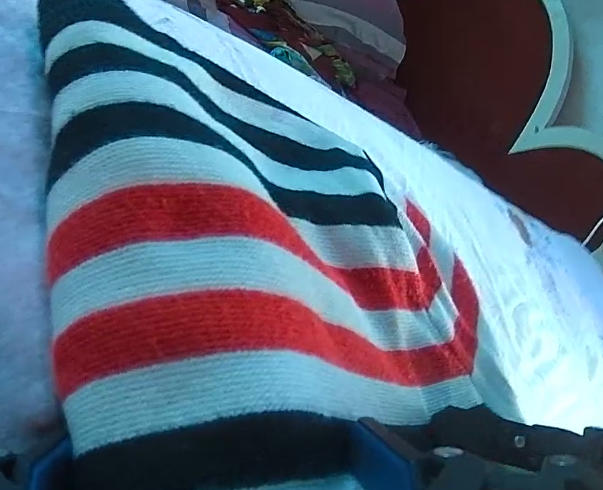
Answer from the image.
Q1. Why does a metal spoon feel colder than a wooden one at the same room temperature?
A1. Metal conducts heat away from your hand faster than wood does.

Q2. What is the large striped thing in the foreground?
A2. It is a piece of knitted fabric, possibly a sweater or scarf.

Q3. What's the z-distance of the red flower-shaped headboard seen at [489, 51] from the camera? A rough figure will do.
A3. ~142 centimetres

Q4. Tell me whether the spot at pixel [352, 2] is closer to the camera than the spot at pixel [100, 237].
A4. no

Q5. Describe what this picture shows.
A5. A knitted item with red, white and dark stripes lies on a white surface that looks like a bed, with colourful cloth and a dark red panel with a pale curved edge behind it and gripper parts along the bottom.

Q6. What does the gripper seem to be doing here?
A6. It seems to be handling a knitted cloth item, perhaps to fold it or pick it up.

